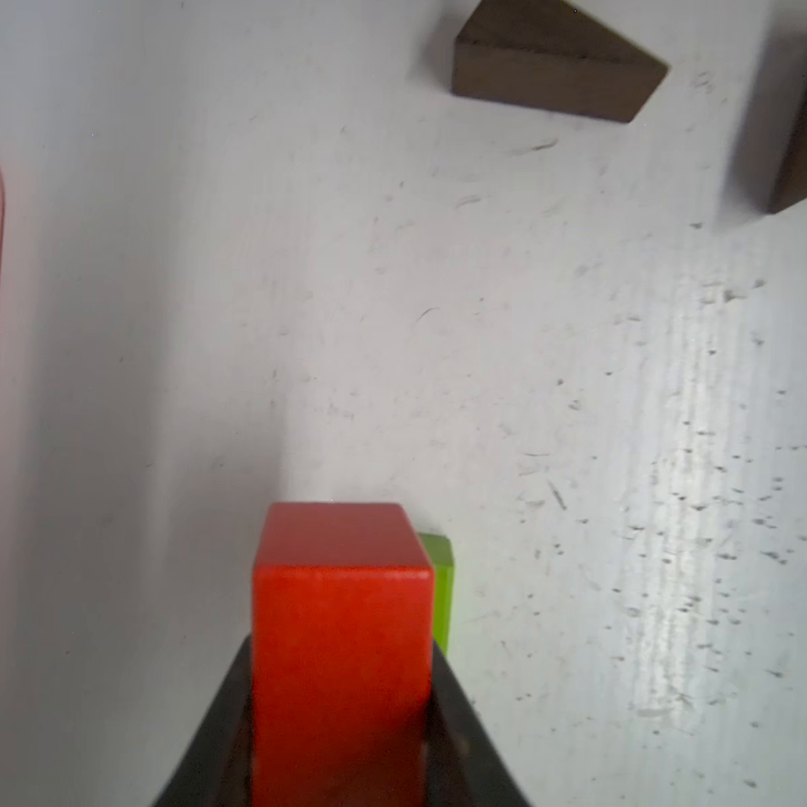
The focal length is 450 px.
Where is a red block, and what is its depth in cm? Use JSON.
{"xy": [341, 637], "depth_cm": 7.3}
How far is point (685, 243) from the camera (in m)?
0.159
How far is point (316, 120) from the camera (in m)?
0.185
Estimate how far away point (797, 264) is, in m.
0.153
